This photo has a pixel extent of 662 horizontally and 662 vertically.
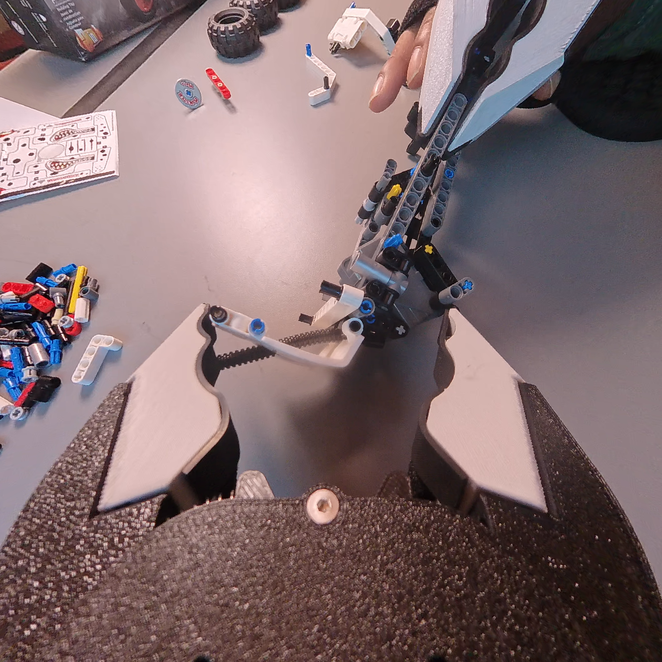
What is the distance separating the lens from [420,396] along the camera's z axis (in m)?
0.16

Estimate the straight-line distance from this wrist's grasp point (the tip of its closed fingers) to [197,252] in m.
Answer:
0.12

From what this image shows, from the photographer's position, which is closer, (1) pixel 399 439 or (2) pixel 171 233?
(1) pixel 399 439

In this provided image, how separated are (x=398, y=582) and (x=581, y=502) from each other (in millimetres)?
43

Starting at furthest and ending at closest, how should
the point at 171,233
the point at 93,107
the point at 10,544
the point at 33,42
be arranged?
the point at 33,42
the point at 93,107
the point at 171,233
the point at 10,544

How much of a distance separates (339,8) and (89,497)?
0.53m

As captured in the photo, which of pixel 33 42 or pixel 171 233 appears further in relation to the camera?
pixel 33 42

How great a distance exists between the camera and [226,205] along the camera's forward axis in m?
0.23

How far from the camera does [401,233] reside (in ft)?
0.42

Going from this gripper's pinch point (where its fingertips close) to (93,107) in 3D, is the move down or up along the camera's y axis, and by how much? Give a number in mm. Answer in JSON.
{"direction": "up", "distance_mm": 225}

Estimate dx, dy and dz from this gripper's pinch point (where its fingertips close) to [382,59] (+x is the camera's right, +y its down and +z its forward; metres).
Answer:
(0.055, -0.276, 0.144)

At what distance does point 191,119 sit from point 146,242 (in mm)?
154

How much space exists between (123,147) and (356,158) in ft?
0.73

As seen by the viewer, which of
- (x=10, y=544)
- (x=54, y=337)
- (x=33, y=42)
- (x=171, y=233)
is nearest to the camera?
(x=10, y=544)

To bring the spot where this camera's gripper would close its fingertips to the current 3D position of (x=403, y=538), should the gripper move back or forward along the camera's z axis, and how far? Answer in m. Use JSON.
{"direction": "back", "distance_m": 0.105}

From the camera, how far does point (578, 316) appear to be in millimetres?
171

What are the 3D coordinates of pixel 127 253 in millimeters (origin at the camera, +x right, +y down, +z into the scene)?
(-157, -60, 214)

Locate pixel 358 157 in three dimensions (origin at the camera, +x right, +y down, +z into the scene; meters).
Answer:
(0.024, -0.151, 0.241)

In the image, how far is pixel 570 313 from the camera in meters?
0.17

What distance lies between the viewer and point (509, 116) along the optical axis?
24.8cm

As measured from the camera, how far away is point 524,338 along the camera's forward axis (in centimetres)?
16.8

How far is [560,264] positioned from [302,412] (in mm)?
196

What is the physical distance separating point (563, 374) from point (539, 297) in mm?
51

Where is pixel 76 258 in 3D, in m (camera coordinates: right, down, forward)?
(-0.198, -0.057, 0.215)

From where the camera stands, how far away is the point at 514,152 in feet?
0.76

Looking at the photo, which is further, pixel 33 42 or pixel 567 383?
pixel 33 42

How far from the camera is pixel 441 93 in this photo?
5.09 inches
